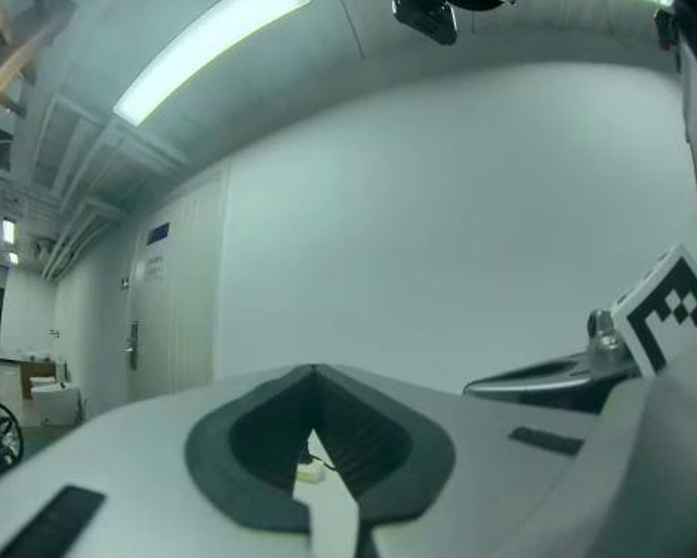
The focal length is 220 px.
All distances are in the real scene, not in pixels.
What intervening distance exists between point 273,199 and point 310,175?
19.4cm

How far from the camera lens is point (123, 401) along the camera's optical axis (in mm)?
987

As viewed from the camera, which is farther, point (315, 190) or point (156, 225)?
point (156, 225)

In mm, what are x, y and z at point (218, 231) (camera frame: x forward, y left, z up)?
(960, 635, 228)

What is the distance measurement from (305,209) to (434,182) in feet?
1.593

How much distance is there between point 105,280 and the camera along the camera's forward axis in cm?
129.2

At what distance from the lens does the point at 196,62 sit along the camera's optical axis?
54.3 centimetres

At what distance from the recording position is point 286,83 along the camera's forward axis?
100.3 centimetres

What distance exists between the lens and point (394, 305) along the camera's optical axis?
689 mm

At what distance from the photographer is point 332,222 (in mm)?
796

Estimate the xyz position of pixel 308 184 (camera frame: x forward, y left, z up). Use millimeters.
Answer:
(854, 158, 390)

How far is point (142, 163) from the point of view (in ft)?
3.308

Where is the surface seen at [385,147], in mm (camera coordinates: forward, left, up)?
(789, -158, 508)

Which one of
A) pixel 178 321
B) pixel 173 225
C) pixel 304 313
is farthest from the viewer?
pixel 173 225

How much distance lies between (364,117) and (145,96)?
105.8 centimetres

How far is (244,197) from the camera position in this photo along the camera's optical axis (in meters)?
0.945

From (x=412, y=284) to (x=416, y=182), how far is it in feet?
1.167

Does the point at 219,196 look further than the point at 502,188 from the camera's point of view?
Yes

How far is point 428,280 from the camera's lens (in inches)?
26.56

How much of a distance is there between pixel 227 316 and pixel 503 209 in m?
1.107

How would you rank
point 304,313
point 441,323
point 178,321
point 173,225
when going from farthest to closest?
point 173,225 > point 178,321 > point 304,313 > point 441,323

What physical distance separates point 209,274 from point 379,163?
0.900 m
